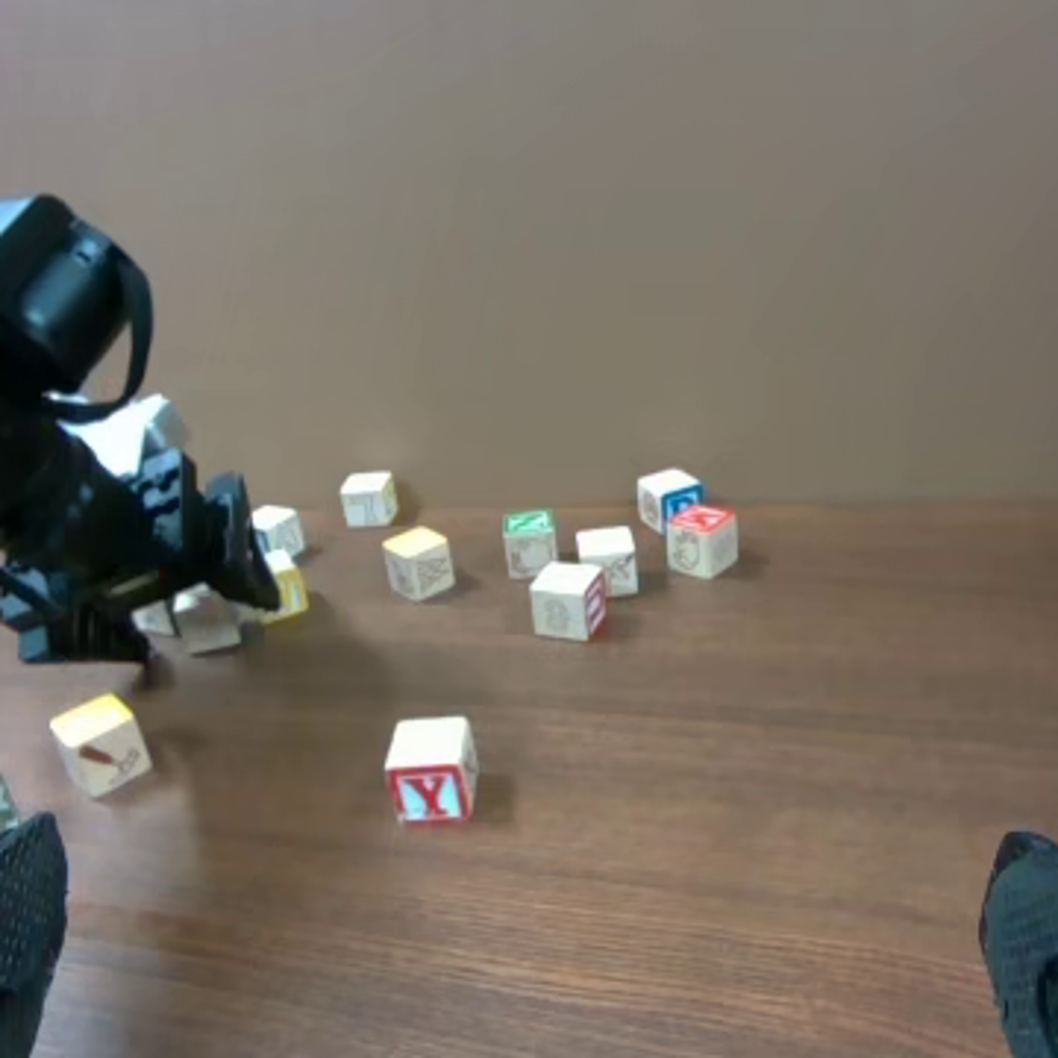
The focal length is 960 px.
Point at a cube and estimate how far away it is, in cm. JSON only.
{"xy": [433, 747], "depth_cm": 38.2}
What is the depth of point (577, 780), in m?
0.40
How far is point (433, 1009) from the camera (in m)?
0.30
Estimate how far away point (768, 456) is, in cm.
61.2
